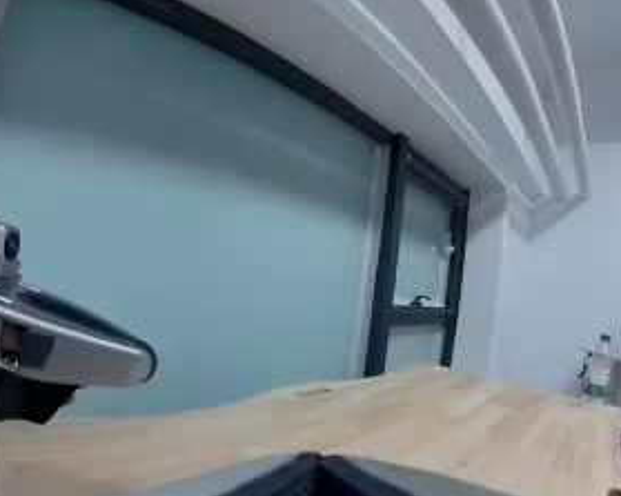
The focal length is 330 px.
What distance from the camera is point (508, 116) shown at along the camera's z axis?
5.896ft

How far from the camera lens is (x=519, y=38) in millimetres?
2254

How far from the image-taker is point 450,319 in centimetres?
225.8

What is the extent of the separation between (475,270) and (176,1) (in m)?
2.222

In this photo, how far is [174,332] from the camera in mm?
969

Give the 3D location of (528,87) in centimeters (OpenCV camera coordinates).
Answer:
(102.3, -78.7, 138.9)

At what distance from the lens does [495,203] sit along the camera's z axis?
2.189 meters

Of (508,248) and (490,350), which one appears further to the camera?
(508,248)

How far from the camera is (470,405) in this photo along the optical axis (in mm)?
796

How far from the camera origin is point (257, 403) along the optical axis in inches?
27.25

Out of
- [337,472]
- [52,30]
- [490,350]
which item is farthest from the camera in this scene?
[490,350]

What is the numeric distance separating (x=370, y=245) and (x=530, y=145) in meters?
1.625

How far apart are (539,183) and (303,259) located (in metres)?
2.394

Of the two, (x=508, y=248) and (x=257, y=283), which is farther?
(x=508, y=248)

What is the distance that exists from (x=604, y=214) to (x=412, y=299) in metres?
2.130

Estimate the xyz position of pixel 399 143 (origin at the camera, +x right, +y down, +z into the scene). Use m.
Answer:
(0.440, -0.527, 1.640)

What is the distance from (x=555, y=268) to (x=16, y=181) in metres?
3.570

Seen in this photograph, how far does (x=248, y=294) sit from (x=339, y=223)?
0.547m

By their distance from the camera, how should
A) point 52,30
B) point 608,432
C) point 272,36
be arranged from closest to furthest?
point 608,432 < point 52,30 < point 272,36

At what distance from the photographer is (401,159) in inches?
64.66

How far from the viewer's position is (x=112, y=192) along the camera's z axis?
850 mm

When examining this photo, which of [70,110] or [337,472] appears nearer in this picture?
[337,472]

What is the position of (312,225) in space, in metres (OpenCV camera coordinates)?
(0.009, -0.091, 1.373)
